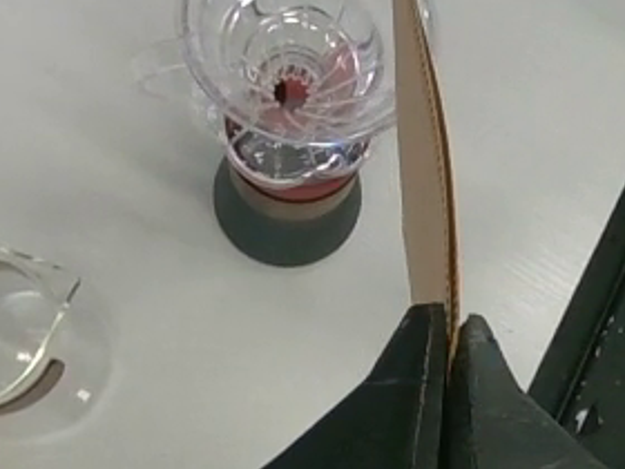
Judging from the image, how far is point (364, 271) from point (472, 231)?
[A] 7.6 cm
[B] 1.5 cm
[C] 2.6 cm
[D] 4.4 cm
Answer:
[A] 7.6 cm
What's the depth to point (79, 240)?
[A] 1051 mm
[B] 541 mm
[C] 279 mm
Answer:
[B] 541 mm
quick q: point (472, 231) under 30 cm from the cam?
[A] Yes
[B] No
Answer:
[B] No
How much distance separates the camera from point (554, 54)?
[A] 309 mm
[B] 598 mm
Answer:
[B] 598 mm
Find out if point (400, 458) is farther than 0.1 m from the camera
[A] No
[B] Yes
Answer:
[A] No
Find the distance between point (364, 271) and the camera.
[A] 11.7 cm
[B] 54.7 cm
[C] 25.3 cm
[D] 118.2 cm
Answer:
[B] 54.7 cm
